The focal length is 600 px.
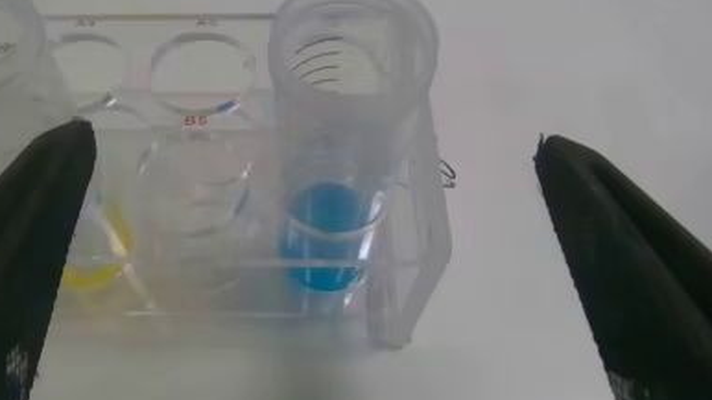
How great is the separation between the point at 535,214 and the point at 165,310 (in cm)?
14.1

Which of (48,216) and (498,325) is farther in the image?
(498,325)

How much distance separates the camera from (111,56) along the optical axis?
0.836 feet

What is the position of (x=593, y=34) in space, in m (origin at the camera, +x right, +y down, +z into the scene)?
(0.107, -0.076, 0.289)

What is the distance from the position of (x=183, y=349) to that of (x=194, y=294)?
0.019 m

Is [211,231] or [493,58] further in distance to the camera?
[493,58]

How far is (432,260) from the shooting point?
22.2cm

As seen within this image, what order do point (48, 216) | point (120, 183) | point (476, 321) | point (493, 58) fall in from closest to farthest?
point (48, 216), point (120, 183), point (476, 321), point (493, 58)

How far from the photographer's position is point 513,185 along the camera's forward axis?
24.3 centimetres

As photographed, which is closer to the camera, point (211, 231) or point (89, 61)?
point (211, 231)

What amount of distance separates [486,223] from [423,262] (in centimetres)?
3.0

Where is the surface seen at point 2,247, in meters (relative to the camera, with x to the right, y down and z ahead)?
(-0.050, 0.007, 0.080)

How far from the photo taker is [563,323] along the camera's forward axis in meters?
0.217

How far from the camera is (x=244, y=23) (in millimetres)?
272

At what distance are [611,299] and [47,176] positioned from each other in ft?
0.303

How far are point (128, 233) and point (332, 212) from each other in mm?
60

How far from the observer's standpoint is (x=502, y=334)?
212mm

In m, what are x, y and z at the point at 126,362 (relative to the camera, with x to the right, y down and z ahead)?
(-0.076, 0.054, 0.191)

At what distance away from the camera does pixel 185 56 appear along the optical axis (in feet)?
0.850

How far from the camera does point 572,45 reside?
0.284 m

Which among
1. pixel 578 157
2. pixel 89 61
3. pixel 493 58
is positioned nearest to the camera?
pixel 578 157

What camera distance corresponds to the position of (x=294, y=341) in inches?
7.91

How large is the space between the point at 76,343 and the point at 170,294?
0.035 metres
